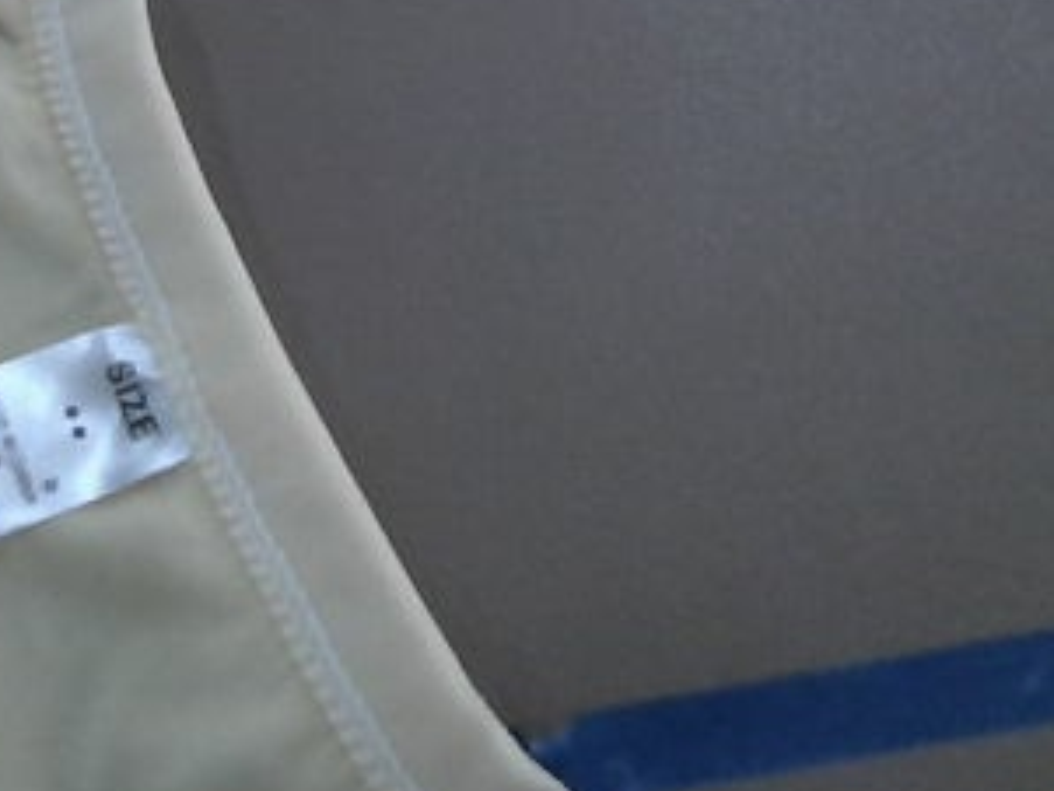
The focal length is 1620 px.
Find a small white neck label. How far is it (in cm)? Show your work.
Pixel: (57, 428)
Endpoints: (32, 351), (91, 501)
Size in pixels = sqrt((91 - 32)^2 + (501 - 351)^2) = 161 px
Real size ≈ 2.1 cm
Depth = focal length * real size / size in pixels = 1620 * 2.1 / 161 = 21.1 cm
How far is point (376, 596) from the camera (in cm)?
18.3
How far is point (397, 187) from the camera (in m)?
0.213
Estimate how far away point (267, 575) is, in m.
0.186
